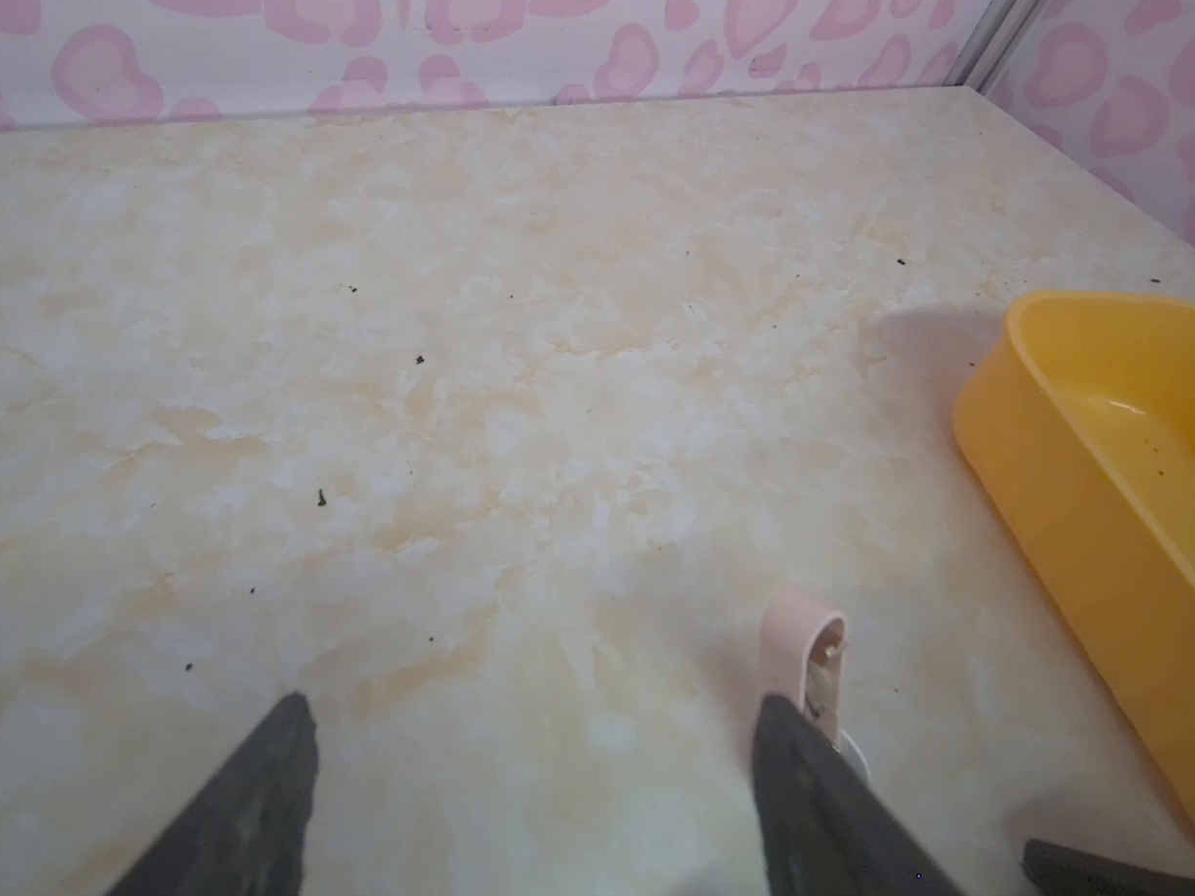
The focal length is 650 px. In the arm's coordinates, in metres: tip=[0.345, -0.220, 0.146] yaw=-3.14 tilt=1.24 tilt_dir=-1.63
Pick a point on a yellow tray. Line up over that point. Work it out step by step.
Yellow tray: at (1183, 478)
Going straight down, the gripper lands at: (445, 887)
Error right in the picture ~ 0.376 m
Error up in the picture ~ 0.163 m
Picture right, in the arm's axes = (cos(yaw), sin(yaw)) = (cos(-3.14), sin(-3.14)) = (-1.000, -0.002)
Picture up, in the arm's axes = (-sin(yaw), cos(yaw)) = (0.002, -1.000)
Move = error right * picture right + error up * picture up = 0.376 * (-1.000, -0.002) + 0.163 * (0.002, -1.000) = (-0.376, -0.164) m
New position = tip + move = (0.345, -0.220) + (-0.376, -0.164) = (-0.031, -0.384) m
Distance to move = sqrt((-0.376)**2 + (-0.164)**2) = 0.410 m
Lined up before moving (within 0.02 m)? 0.410 >= 0.02, so no
